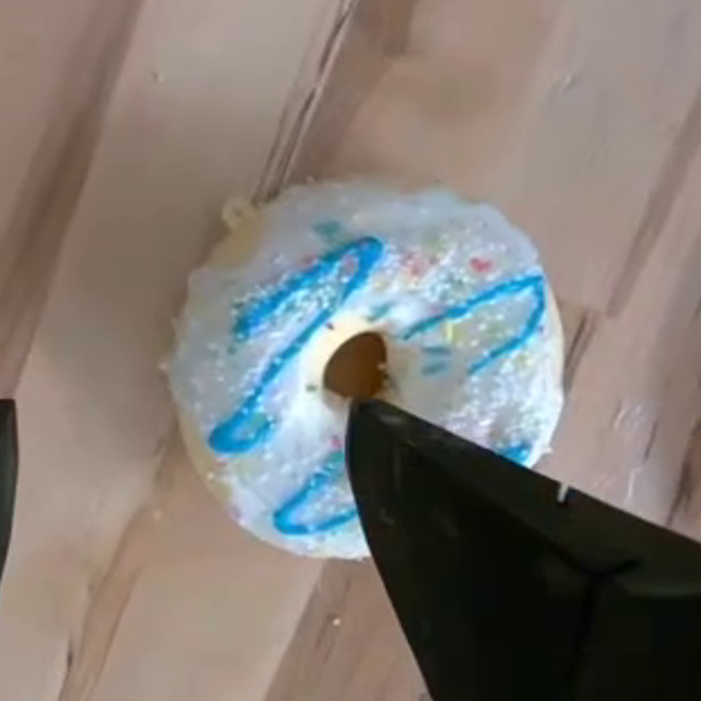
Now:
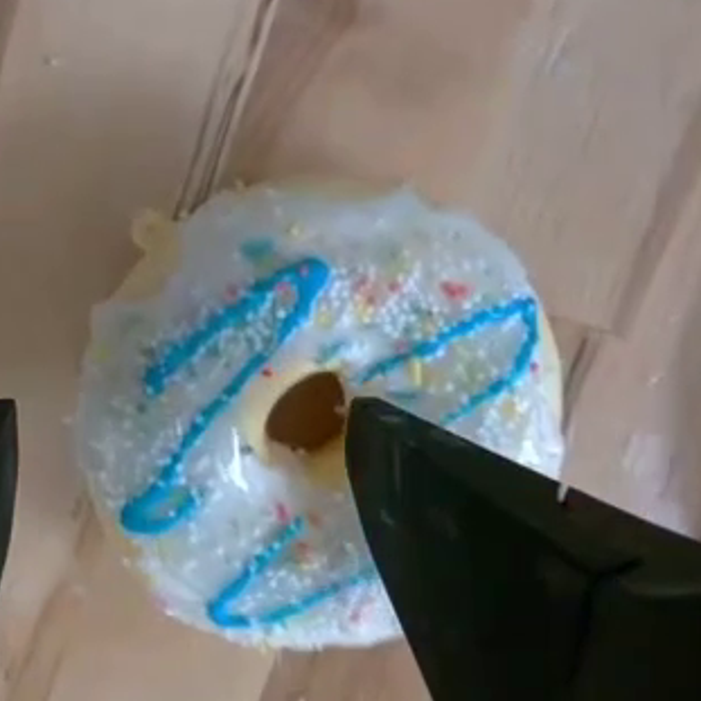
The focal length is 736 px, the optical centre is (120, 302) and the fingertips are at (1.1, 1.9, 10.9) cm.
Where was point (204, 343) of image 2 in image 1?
[284, 300]
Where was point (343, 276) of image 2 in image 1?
[394, 251]
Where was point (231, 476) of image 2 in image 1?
[298, 408]
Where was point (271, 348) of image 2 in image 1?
[335, 306]
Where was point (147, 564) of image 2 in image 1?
[228, 478]
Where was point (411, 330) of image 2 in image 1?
[445, 296]
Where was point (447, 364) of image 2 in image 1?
[473, 324]
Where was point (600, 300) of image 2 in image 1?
[598, 286]
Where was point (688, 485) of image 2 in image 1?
[668, 446]
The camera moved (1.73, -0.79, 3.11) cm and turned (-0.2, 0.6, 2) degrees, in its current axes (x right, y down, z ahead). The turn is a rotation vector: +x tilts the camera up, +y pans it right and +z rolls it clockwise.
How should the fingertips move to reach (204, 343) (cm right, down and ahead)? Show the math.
In image 1: (284, 300)
Lens distortion: small
Corrected for the turn = (284, 300) rotated by (0.2, -0.6, -2) degrees = (276, 292)
Shift in x = 276 - 204 = 72 px
Pixels from centre = 276 - 120 = 156 px
Depth = (focal length * move right - pixels from centre * move ahead) / shift = (736 * 1.73 - 156 * 3.11) / 72 = (1273.28 - 485.16) / 72 = 788.12 / 72 = 10.9 cm
Right of the camera = (x - centre x) * depth / focal length = (204 - 120) * 10.9 / 736 = 1.2 cm
Down from the camera = (y - centre y) * depth / focal length = (343 - 302) * 10.9 / 736 = 0.6 cm
From the fingertips = (right, down, depth) - fingertips = (1.2, 0.6, 10.9) - (1.1, 1.9, 10.9) = (0.1, -1.3, 0.0) cm
Between the fingers? maybe
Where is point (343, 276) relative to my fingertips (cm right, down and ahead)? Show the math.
In image 1: (394, 251)
Lens distortion: small
Corrected for the turn = (394, 251) rotated by (0.2, -0.6, -2) degrees = (383, 239)
Shift in x = 383 - 343 = 40 px
Pixels from centre = 383 - 120 = 263 px
Depth = (focal length * move right - pixels from centre * move ahead) / shift = (736 * 1.73 - 263 * 3.11) / 40 = (1273.28 - 817.93) / 40 = 455.35 / 40 = 11.4 cm
Right of the camera = (x - centre x) * depth / focal length = (343 - 120) * 11.4 / 736 = 3.5 cm
Down from the camera = (y - centre y) * depth / focal length = (276 - 302) * 11.4 / 736 = -0.4 cm
From the fingertips = (right, down, depth) - fingertips = (3.5, -0.4, 11.4) - (1.1, 1.9, 10.9) = (2.4, -2.3, 0.5) cm
Between the fingers? no
